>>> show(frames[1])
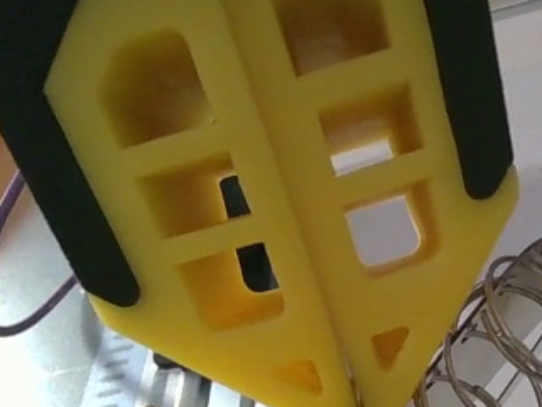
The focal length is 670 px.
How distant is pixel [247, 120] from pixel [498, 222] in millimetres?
Estimated: 31mm.
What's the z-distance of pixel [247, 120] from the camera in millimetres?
I'd estimate 69mm.
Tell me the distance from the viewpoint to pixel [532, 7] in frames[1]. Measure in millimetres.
About 563mm from the camera.
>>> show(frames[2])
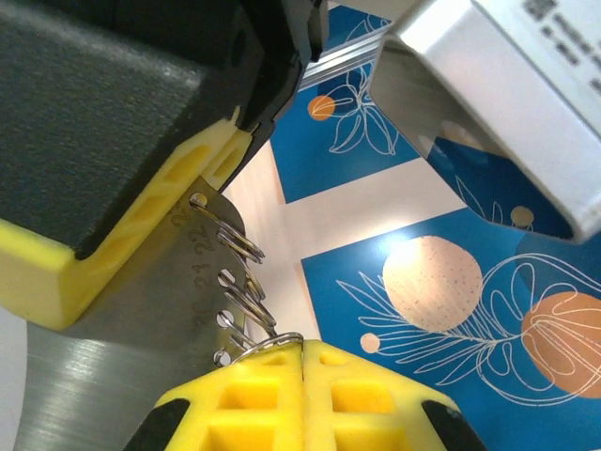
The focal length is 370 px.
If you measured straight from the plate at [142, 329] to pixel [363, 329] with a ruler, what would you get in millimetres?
Around 649mm, point to point.
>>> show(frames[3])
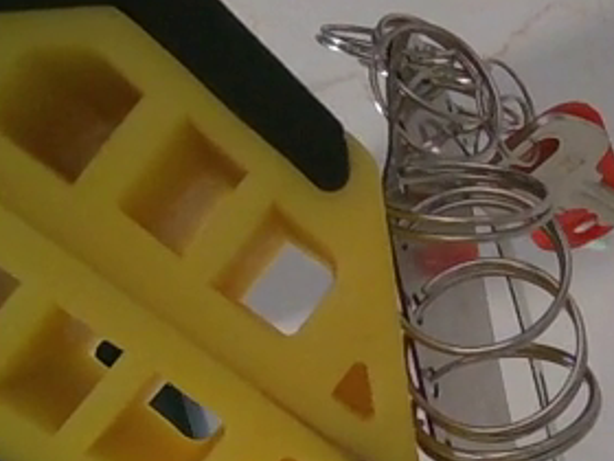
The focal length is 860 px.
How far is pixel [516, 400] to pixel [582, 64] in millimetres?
It comes to 159mm.
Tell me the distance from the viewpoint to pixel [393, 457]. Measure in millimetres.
I'd say 89mm.
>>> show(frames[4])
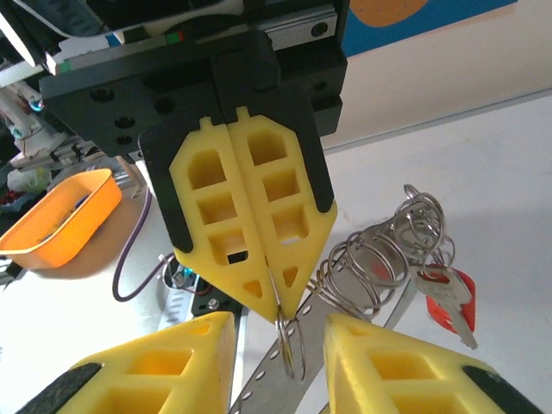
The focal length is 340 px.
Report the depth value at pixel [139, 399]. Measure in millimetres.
Close to 60mm.
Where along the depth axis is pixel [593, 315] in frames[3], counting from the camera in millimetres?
Around 332mm.
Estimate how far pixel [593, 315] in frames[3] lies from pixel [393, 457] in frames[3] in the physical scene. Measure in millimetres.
Roughly 264mm.
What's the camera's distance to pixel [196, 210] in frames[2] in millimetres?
The depth is 99mm.
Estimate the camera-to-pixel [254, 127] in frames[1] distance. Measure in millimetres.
Somewhere near 70mm.
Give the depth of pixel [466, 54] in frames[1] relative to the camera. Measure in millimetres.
It's about 67mm away.
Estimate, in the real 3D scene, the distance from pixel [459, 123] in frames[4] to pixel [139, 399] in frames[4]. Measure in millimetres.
Just about 640mm.
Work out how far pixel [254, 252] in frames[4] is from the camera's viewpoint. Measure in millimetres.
About 99mm.
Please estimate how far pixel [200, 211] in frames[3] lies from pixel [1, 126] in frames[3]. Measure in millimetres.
Roughly 19mm.
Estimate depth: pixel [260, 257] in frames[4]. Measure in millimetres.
Its depth is about 100mm.
